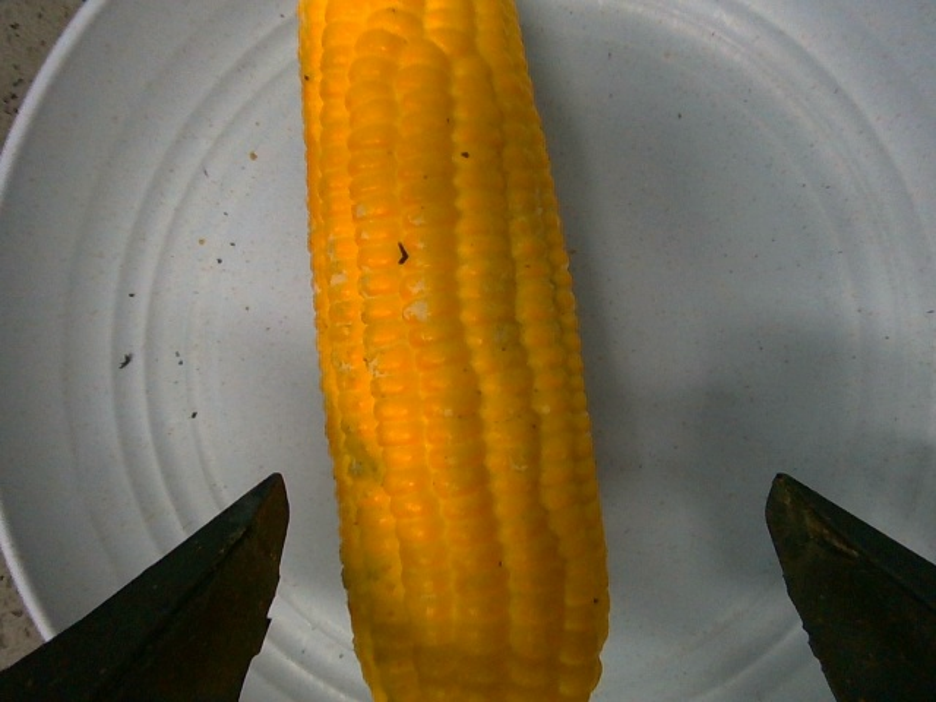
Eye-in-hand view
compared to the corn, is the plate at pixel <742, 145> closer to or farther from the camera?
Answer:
Farther
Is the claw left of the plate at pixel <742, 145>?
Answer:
Yes
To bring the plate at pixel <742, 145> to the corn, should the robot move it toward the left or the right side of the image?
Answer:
Left
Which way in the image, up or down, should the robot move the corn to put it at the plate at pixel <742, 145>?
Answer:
Up
